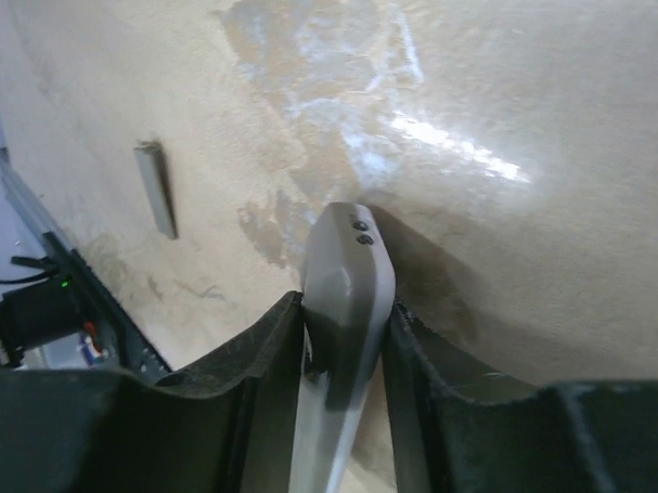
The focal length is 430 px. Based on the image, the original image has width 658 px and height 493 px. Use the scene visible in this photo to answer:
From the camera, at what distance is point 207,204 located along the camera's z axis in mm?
229

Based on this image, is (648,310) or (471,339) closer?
(648,310)

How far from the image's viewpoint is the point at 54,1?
0.993 ft

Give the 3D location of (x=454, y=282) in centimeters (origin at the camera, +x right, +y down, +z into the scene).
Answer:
(3.9, 1.1, 13.2)

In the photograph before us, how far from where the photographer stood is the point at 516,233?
113 mm

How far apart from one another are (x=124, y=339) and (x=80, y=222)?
121 mm

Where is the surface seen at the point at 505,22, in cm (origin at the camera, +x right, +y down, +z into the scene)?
(4.3, -5.4, 10.1)

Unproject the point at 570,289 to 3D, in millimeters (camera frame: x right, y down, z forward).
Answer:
(63, 11, 107)

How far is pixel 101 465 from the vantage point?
0.119 feet

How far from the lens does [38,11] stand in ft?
1.09

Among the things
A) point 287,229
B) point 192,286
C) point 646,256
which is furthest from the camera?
point 192,286

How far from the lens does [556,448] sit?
0.04 metres

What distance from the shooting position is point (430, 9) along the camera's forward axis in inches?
4.46

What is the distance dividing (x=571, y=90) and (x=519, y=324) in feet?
0.21

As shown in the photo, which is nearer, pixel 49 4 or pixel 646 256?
pixel 646 256

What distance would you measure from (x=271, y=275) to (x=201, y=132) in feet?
0.26

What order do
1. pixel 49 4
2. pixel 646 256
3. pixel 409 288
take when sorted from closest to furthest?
pixel 646 256 < pixel 409 288 < pixel 49 4

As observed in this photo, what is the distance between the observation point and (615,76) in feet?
0.29

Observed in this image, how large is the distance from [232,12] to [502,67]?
0.12 metres

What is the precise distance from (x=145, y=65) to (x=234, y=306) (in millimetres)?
141

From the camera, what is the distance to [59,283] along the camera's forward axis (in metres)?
0.44

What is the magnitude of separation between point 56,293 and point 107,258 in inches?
3.63

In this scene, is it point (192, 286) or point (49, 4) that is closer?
point (192, 286)
